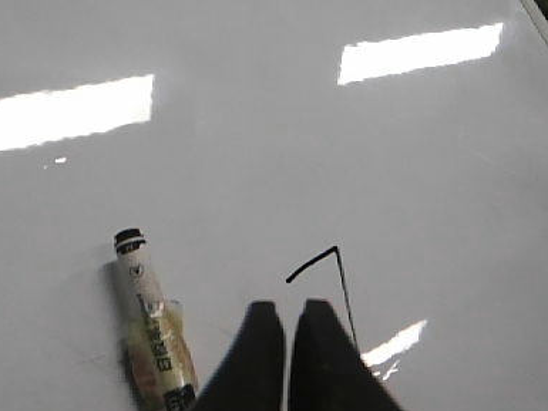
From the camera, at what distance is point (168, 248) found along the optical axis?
1.218 feet

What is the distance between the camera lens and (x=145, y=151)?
1.270ft

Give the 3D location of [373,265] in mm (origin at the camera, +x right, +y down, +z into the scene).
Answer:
(61, 37, 434)

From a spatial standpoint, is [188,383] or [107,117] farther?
[107,117]

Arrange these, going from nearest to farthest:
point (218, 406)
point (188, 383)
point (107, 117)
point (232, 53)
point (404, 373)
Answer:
1. point (218, 406)
2. point (188, 383)
3. point (107, 117)
4. point (404, 373)
5. point (232, 53)

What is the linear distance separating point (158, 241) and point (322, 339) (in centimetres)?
27.8

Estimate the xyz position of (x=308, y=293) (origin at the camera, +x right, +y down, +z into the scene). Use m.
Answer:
(0.019, 0.050, 0.403)

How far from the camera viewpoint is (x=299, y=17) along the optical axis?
1.615ft

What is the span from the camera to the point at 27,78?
1.211ft

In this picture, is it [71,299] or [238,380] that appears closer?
[238,380]

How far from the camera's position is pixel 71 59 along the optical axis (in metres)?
0.387

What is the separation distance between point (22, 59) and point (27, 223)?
94 mm

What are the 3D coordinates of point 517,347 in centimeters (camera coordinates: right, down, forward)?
(15.9, 9.3, 46.7)

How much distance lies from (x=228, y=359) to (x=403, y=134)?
42.1 centimetres

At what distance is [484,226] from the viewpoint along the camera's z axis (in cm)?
49.9

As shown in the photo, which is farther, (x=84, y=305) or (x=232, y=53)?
(x=232, y=53)

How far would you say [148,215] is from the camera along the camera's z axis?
0.373 meters

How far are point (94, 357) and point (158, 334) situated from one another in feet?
0.103

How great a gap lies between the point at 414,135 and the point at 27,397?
310 millimetres

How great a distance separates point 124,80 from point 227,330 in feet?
0.498

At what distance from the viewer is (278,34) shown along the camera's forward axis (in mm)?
475

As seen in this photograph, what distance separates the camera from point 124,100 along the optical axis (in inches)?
15.49

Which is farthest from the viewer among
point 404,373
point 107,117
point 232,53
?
point 232,53
